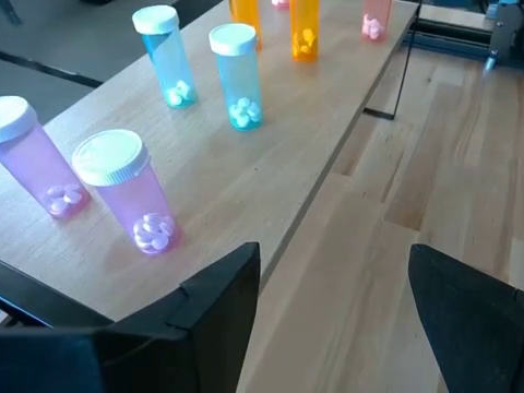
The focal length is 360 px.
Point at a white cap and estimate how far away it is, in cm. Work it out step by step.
Location: (111, 156)
Edge pixels: (76, 171), (143, 144)
Span in pixels = √((143 - 76)² + (171 - 144)²) = 72 px
Real span ≈ 2.6 cm
Distance from the camera = focal length · real span / span in pixels = 360 · 2.6 / 72 = 13.0 cm
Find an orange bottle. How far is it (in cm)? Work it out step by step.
Location: (305, 42)
Edge pixels: (290, 30), (318, 30)
Span in pixels = 318 - 290 = 28 px
Real span ≈ 2.2 cm
Distance from the camera = focal length · real span / span in pixels = 360 · 2.2 / 28 = 28.3 cm
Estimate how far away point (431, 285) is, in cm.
9.2
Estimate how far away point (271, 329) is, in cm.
30.2
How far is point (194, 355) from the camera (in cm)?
5.7
